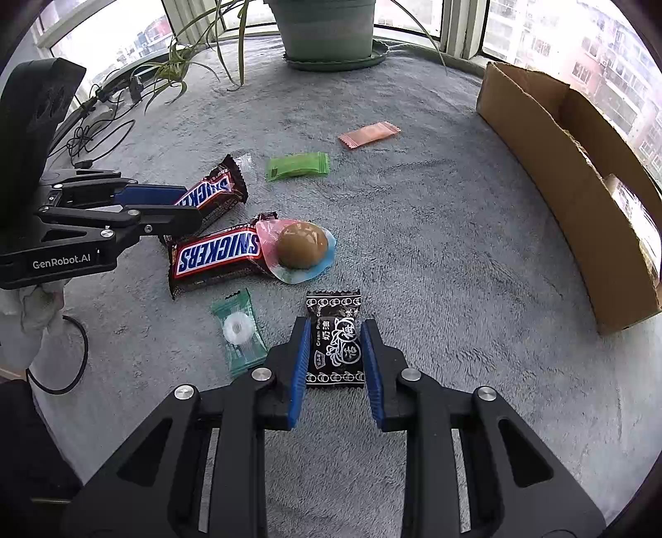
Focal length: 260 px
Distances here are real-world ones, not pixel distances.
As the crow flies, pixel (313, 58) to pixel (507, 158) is 25.7 centimetres.
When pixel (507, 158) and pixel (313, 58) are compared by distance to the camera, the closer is pixel (507, 158).
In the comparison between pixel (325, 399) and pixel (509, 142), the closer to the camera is pixel (325, 399).
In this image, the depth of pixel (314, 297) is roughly 13.1 centimetres.
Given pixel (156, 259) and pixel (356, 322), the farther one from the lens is pixel (156, 259).
